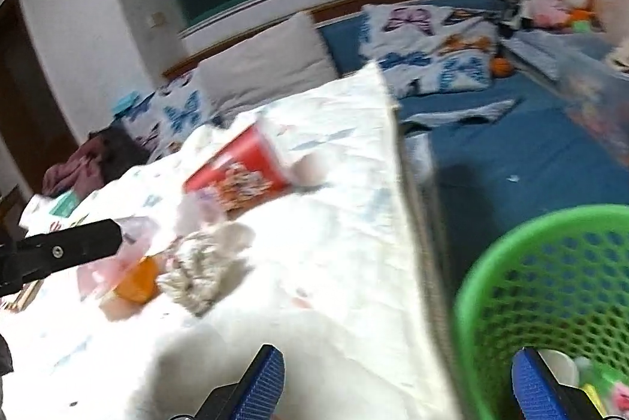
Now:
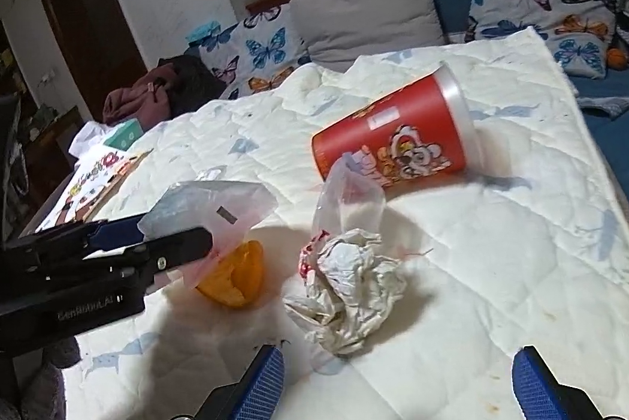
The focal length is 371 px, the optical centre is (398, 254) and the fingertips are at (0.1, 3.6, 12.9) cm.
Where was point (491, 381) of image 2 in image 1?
[277, 310]
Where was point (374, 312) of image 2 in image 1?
[209, 279]
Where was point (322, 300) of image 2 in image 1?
[177, 275]
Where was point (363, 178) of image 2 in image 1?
[214, 204]
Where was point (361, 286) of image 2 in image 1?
[197, 262]
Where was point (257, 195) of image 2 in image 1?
[147, 224]
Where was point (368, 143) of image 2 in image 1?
[214, 179]
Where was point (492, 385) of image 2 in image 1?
[276, 312]
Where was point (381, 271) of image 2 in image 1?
[207, 252]
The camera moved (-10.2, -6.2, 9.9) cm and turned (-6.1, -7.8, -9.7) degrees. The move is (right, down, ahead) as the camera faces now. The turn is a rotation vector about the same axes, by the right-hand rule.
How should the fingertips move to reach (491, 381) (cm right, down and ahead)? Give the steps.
Same point in image 1: (277, 310)
Lens distortion: too large to triangulate
Estimated depth ≈ 17.3 cm
Right of the camera ≈ 4.7 cm
Down from the camera ≈ 6.3 cm
From the fingertips = (right, down, depth) - fingertips = (4.7, 6.3, 17.3) - (0.1, 3.6, 12.9) = (4.6, 2.7, 4.4) cm
Between the fingers? no
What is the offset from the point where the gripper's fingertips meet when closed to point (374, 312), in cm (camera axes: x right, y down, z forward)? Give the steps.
Same point in image 1: (209, 279)
Lens distortion: too large to triangulate
Estimated depth ≈ 19.1 cm
Right of the camera = (x - centre x) × depth / focal length = (374 - 398) × 19.1 / 371 = -1.2 cm
Down from the camera = (y - centre y) × depth / focal length = (312 - 254) × 19.1 / 371 = 3.0 cm
From the fingertips = (right, down, depth) - fingertips = (-1.2, 3.0, 19.1) - (0.1, 3.6, 12.9) = (-1.3, -0.6, 6.2) cm
Between the fingers? no
